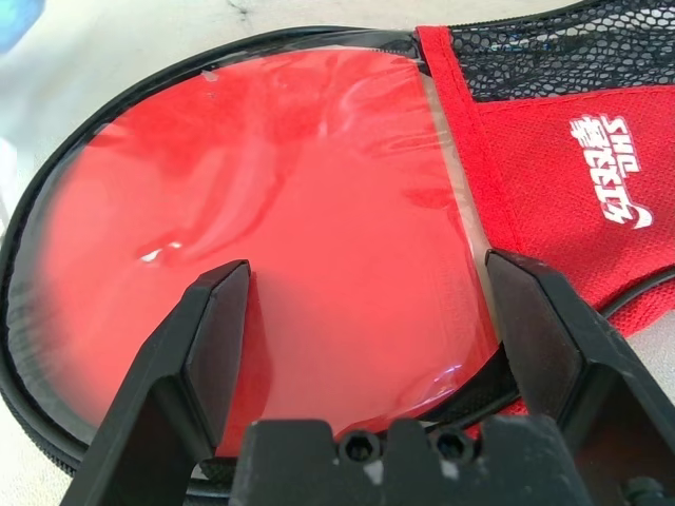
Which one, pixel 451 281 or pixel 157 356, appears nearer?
pixel 157 356

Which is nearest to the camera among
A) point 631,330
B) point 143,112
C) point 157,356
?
point 157,356

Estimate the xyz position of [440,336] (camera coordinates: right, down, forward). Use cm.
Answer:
(2.8, 2.3, 11.6)

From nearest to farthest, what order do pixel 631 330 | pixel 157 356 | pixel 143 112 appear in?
1. pixel 157 356
2. pixel 631 330
3. pixel 143 112

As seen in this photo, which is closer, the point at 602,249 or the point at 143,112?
the point at 602,249

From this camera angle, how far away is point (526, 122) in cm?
13.7

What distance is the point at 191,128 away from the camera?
0.16 m

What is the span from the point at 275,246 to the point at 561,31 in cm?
13.2

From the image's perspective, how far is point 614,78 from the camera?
0.466 feet

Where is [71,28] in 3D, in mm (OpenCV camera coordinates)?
(-126, -107, 196)

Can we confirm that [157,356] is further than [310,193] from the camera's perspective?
No

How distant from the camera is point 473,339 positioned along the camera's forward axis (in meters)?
0.12

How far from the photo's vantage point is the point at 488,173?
0.13m

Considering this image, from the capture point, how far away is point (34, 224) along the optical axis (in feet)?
0.48

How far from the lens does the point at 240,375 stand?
0.384 feet

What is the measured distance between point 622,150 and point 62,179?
0.19m

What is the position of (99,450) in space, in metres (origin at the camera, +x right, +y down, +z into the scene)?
(-0.036, 0.030, 0.062)

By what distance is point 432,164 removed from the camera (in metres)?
0.14

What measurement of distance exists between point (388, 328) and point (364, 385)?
17 mm

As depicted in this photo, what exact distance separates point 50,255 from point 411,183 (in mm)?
125

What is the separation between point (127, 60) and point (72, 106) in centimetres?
3.2

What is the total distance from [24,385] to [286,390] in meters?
0.08

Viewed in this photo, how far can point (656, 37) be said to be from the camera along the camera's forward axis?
0.15 m
